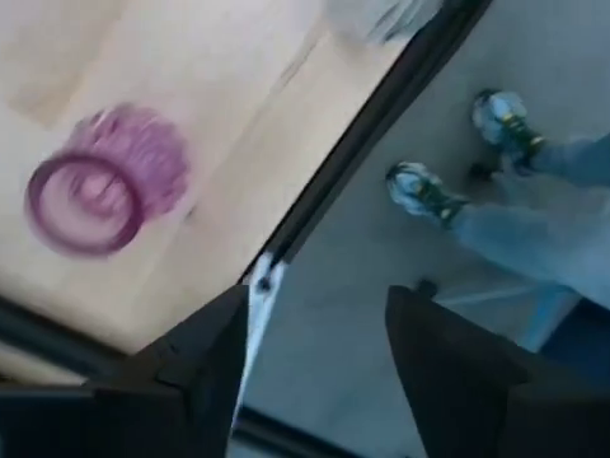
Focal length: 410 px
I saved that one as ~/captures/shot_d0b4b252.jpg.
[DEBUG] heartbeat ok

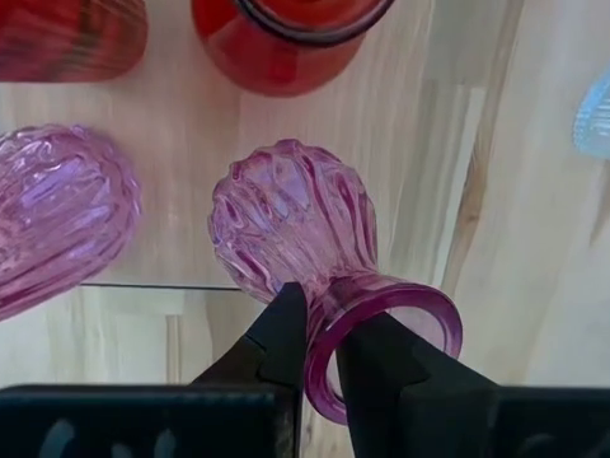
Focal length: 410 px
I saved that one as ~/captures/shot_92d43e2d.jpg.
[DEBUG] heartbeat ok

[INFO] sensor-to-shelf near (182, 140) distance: 19.2 cm
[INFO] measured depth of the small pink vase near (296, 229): 12.4 cm
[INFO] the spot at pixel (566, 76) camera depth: 25.6 cm
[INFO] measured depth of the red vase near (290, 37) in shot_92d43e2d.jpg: 9.1 cm
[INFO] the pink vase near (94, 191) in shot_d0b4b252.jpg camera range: 13.7 cm
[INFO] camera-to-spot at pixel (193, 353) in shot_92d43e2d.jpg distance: 28.3 cm
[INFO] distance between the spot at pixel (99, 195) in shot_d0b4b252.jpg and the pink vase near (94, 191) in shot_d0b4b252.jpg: 0.2 cm
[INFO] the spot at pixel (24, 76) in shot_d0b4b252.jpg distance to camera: 21.3 cm
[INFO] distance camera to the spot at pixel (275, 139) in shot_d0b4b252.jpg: 25.2 cm
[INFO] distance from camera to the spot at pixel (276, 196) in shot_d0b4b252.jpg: 26.3 cm
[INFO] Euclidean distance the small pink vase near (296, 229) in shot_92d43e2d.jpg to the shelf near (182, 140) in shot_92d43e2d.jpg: 9.7 cm
